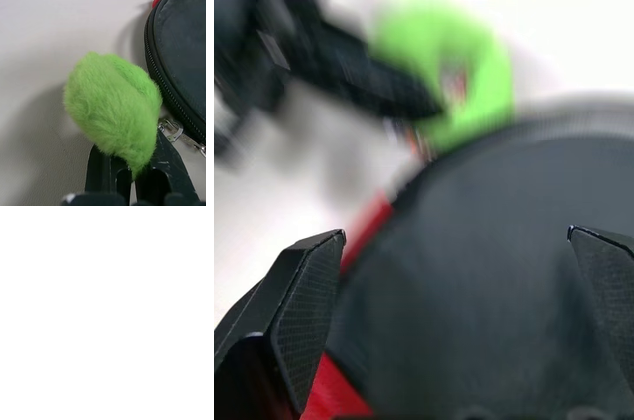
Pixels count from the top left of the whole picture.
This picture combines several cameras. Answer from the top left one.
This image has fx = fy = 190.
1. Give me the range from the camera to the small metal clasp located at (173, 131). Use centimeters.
10.5 cm
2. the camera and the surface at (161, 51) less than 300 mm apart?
yes
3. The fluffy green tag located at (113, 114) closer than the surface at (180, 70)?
yes
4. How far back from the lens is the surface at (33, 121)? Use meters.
0.109 m
